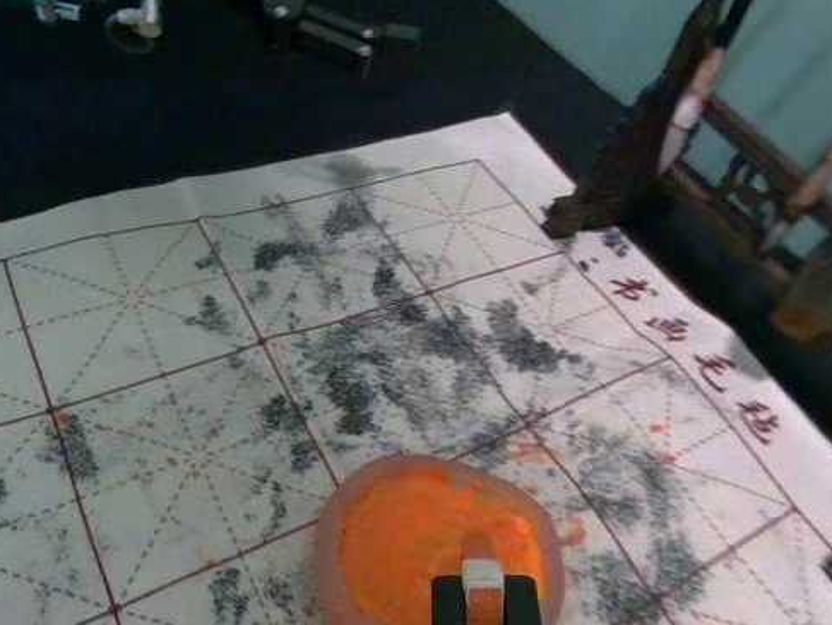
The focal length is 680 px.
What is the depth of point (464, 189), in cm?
44.2
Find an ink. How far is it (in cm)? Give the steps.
Location: (396, 565)
Endpoints: (314, 570), (551, 524)
Apparent size = √((551 − 314)² + (570 − 524)²) = 241 px
Physical size ≈ 10.1 cm
Depth = focal length × physical size ÷ apparent size = 680 × 10.1 ÷ 241 = 28.5 cm
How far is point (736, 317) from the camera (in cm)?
40.6
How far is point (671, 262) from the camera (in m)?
0.430
